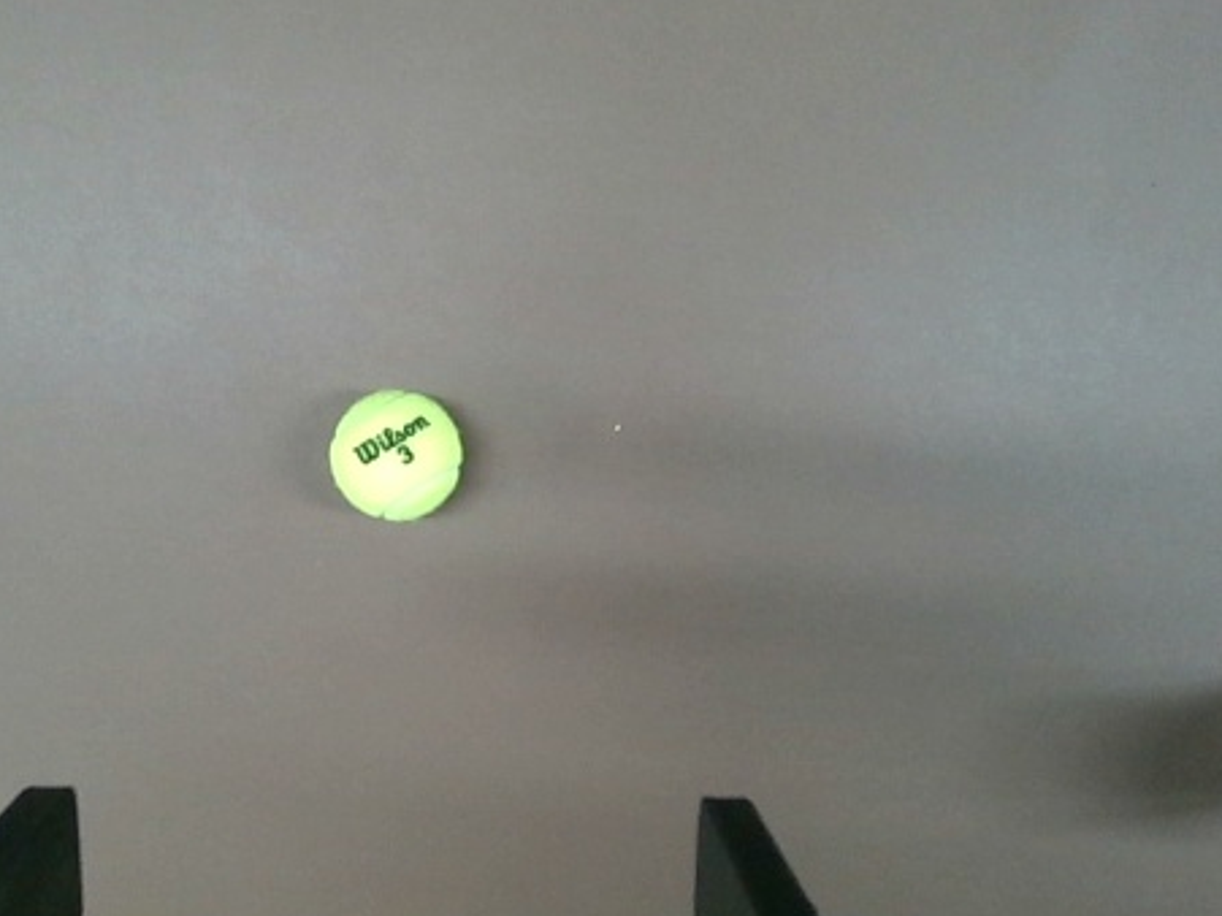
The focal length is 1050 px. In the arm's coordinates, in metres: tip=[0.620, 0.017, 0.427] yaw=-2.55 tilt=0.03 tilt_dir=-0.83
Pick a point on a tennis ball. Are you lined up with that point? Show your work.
Tennis ball: pixel (396, 453)
Where the gripper would land: (442, 522)
Error right in the image ≈ -0.021 m
Error up in the image ≈ 0.043 m
Image right, in the arm's axes = (cos(yaw), sin(yaw)) = (cos(-2.55), sin(-2.55)) = (-0.830, -0.558)
Image up, in the arm's axes = (-sin(yaw), cos(yaw)) = (0.558, -0.830)
Move = error right · image right + error up · image up = -0.021 · (-0.830, -0.558) + 0.043 · (0.558, -0.830) = (0.041, -0.024) m
Goal = tip + move = (0.620, 0.017) + (0.041, -0.024) = (0.661, -0.007) m
Distance to move = √(0.041² + (-0.024)²) = 0.048 m
Lined up (within 0.02 m)? 0.048 ≥ 0.02, so no
